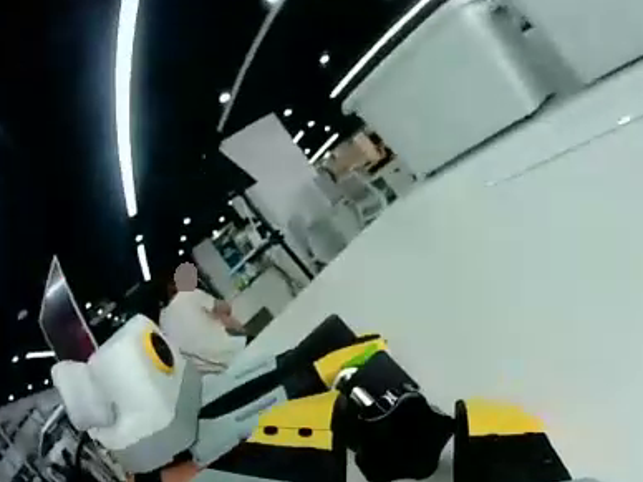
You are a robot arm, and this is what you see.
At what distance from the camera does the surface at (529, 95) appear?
54.4 cm.

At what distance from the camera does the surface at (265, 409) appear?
17.3 cm.

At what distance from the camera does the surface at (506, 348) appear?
14.6 cm.

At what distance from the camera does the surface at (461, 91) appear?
61.5 cm.

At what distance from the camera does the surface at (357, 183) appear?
342.1 cm.

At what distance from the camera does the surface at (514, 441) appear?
6.7 cm.

